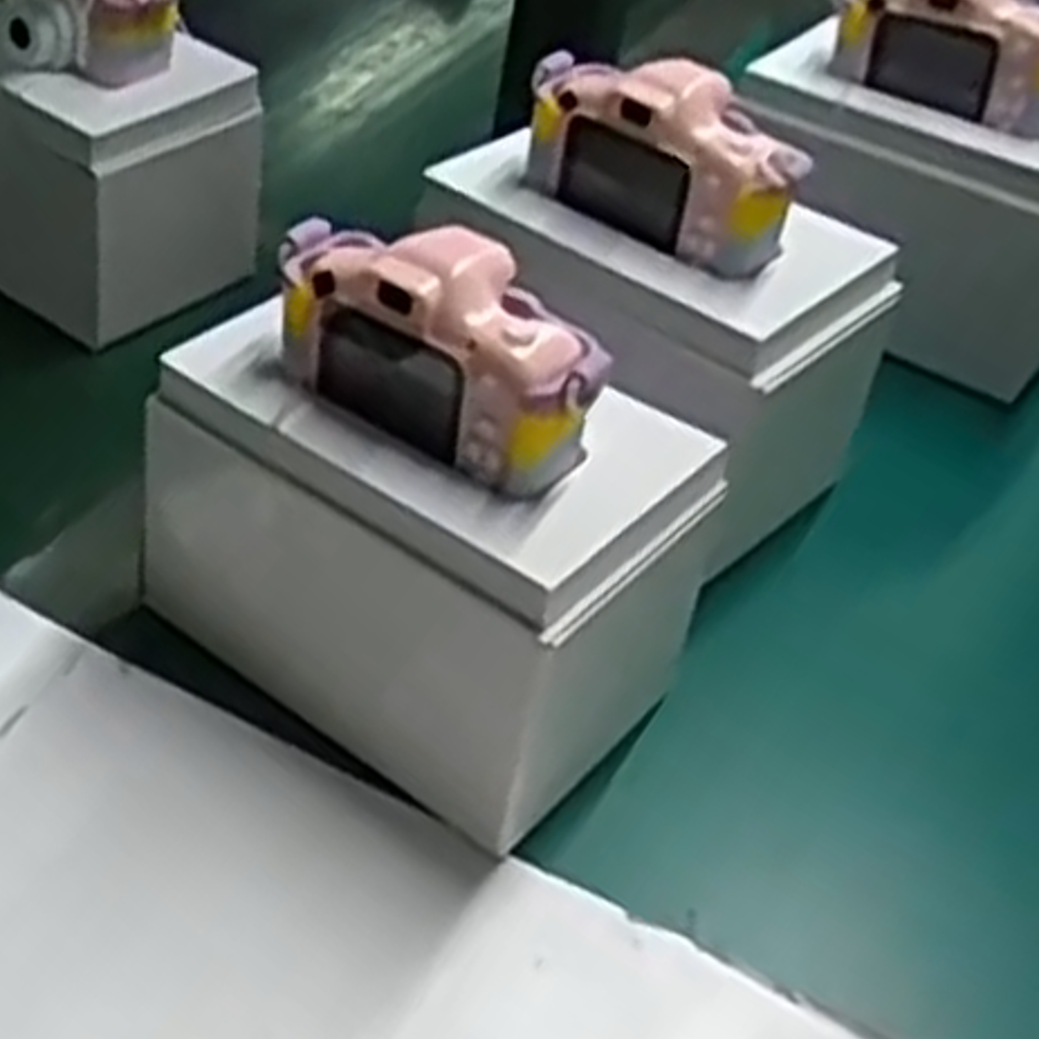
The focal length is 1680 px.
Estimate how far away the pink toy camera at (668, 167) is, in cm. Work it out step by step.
Opposite edges: (532, 77), (793, 200)
True size ≈ 9.4 cm
Apparent size = √((793 − 532)² + (200 − 77)²) = 289 px
Distance = focal length × true size / apparent size = 1680 × 9.4 / 289 = 54.6 cm
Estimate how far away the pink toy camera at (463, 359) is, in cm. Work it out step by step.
Opposite edges: (281, 247), (588, 415)
True size ≈ 9.5 cm
Apparent size = √((588 − 281)² + (415 − 247)²) = 350 px
Distance = focal length × true size / apparent size = 1680 × 9.5 / 350 = 45.6 cm
